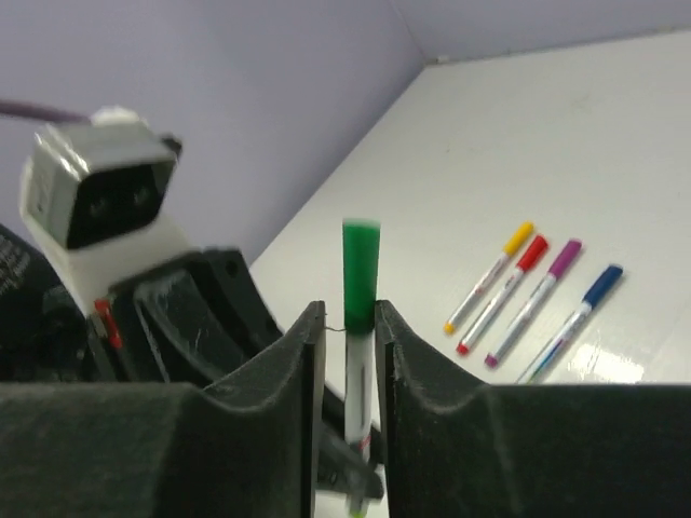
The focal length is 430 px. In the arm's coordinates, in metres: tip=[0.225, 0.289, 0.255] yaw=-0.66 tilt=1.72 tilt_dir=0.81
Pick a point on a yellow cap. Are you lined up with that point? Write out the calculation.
Yellow cap: pixel (519, 237)
Spot straight below the gripper: (349, 309)
Gap right in the image ~ 0.055 m
Gap up in the image ~ 0.239 m
Image right, in the arm's axes = (cos(yaw), sin(yaw)) = (cos(-0.66), sin(-0.66)) = (0.790, -0.613)
Image up, in the arm's axes = (-sin(yaw), cos(yaw)) = (0.613, 0.790)
Move = gap right * image right + gap up * image up = 0.055 * (0.790, -0.613) + 0.239 * (0.613, 0.790) = (0.190, 0.155) m
Goal = tip + move = (0.225, 0.289) + (0.190, 0.155) = (0.415, 0.444) m
Length of the move = sqrt(0.190**2 + 0.155**2) = 0.245 m
Lined up (within 0.02 m)? 0.245 >= 0.02, so no
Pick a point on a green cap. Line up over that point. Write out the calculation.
Green cap: pixel (361, 234)
Spot straight below the gripper: (349, 309)
Gap right in the image ~ 0.018 m
Gap up in the image ~ 0.011 m
Image right, in the arm's axes = (cos(yaw), sin(yaw)) = (cos(-0.66), sin(-0.66)) = (0.790, -0.613)
Image up, in the arm's axes = (-sin(yaw), cos(yaw)) = (0.613, 0.790)
Move = gap right * image right + gap up * image up = 0.018 * (0.790, -0.613) + 0.011 * (0.613, 0.790) = (0.021, -0.002) m
Goal = tip + move = (0.225, 0.289) + (0.021, -0.002) = (0.246, 0.287) m
Length of the move = sqrt(0.021**2 + (-0.002)**2) = 0.021 m
Lined up already (within 0.02 m)? 0.021 >= 0.02, so no
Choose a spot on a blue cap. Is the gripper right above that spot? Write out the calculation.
Blue cap: pixel (610, 275)
Spot straight below the gripper: (349, 309)
Gap right in the image ~ 0.106 m
Gap up in the image ~ 0.154 m
Image right, in the arm's axes = (cos(yaw), sin(yaw)) = (cos(-0.66), sin(-0.66)) = (0.790, -0.613)
Image up, in the arm's axes = (-sin(yaw), cos(yaw)) = (0.613, 0.790)
Move = gap right * image right + gap up * image up = 0.106 * (0.790, -0.613) + 0.154 * (0.613, 0.790) = (0.178, 0.057) m
Goal = tip + move = (0.225, 0.289) + (0.178, 0.057) = (0.403, 0.346) m
Length of the move = sqrt(0.178**2 + 0.057**2) = 0.187 m
Lined up (within 0.02 m)? 0.187 >= 0.02, so no
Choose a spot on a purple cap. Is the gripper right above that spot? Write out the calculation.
Purple cap: pixel (567, 254)
Spot straight below the gripper: (349, 309)
Gap right in the image ~ 0.086 m
Gap up in the image ~ 0.194 m
Image right, in the arm's axes = (cos(yaw), sin(yaw)) = (cos(-0.66), sin(-0.66)) = (0.790, -0.613)
Image up, in the arm's axes = (-sin(yaw), cos(yaw)) = (0.613, 0.790)
Move = gap right * image right + gap up * image up = 0.086 * (0.790, -0.613) + 0.194 * (0.613, 0.790) = (0.187, 0.101) m
Goal = tip + move = (0.225, 0.289) + (0.187, 0.101) = (0.412, 0.390) m
Length of the move = sqrt(0.187**2 + 0.101**2) = 0.213 m
Lined up (within 0.02 m)? 0.213 >= 0.02, so no
